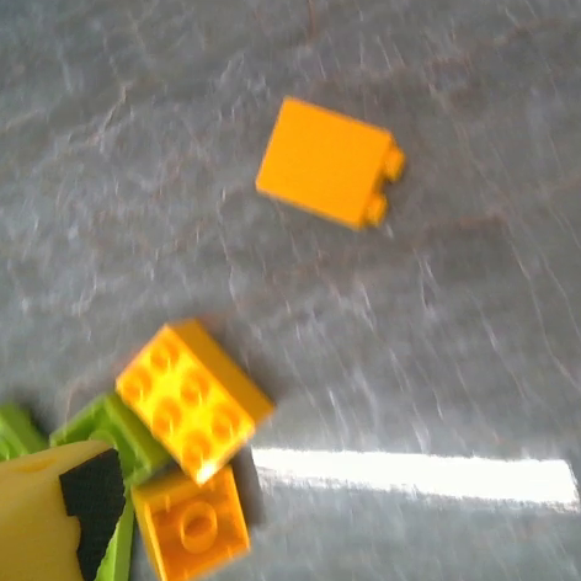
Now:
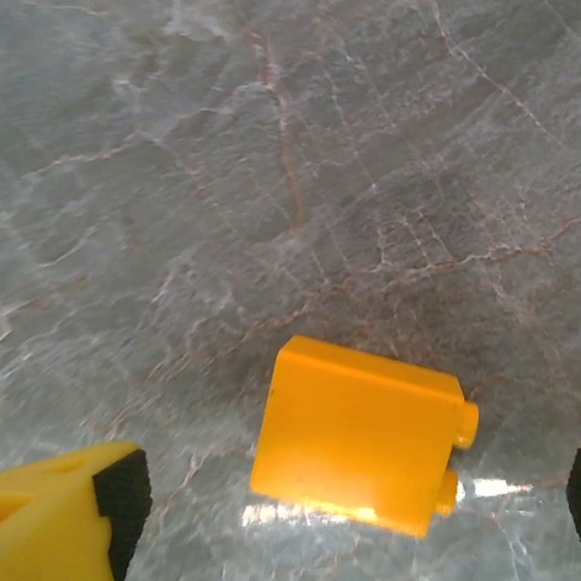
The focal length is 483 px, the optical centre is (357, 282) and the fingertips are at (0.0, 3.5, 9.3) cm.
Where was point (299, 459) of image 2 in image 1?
[287, 169]
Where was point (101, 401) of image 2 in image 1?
[173, 147]
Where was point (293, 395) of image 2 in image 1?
[289, 126]
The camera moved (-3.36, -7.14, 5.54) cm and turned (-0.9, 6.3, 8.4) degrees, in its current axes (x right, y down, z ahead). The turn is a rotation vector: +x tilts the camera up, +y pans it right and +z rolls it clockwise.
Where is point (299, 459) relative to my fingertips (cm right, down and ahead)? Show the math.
In image 1: (287, 169)
Lens distortion: small
Without the rotation = (287, 169) rotated by (0.9, -6.3, -8.4) degrees = (215, 174)
Parallax in y = 174 - 459 = -285 px
Pixels from centre = 174 - 282 = -108 px
Depth = (focal length * move down - pixels from centre * move ahead) / parallax = (483 * (-7.14) - (-108) * 5.54) / (-285) = (-3448.62 - (-598.32)) / (-285) = -2850.3 / (-285) = 10.0 cm
Right of the camera = (x - centre x) * depth / focal length = (299 - 357) * 10.0 / 483 = -1.2 cm
Down from the camera = (y - centre y) * depth / focal length = (459 - 282) * 10.0 / 483 = 3.7 cm
From the fingertips = (right, down, depth) - fingertips = (-1.2, 3.7, 10.0) - (0.0, 3.5, 9.3) = (-1.2, 0.2, 0.7) cm
If I closed now, would that point be between the fingertips? maybe
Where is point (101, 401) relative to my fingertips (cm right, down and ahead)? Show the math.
In image 1: (173, 147)
Lens distortion: small
Without the rotation = (173, 147) rotated by (0.9, -6.3, -8.4) degrees = (89, 165)
Parallax in y = 165 - 401 = -236 px
Pixels from centre = 165 - 282 = -117 px
Depth = (focal length * move down - pixels from centre * move ahead) / parallax = (483 * (-7.14) - (-117) * 5.54) / (-236) = (-3448.62 - (-648.18)) / (-236) = -2800.44 / (-236) = 11.9 cm
Right of the camera = (x - centre x) * depth / focal length = (101 - 357) * 11.9 / 483 = -6.3 cm
Down from the camera = (y - centre y) * depth / focal length = (401 - 282) * 11.9 / 483 = 2.9 cm
From the fingertips = (right, down, depth) - fingertips = (-6.3, 2.9, 11.9) - (0.0, 3.5, 9.3) = (-6.3, -0.6, 2.6) cm
If I closed now, would that point be between the fingertips? no
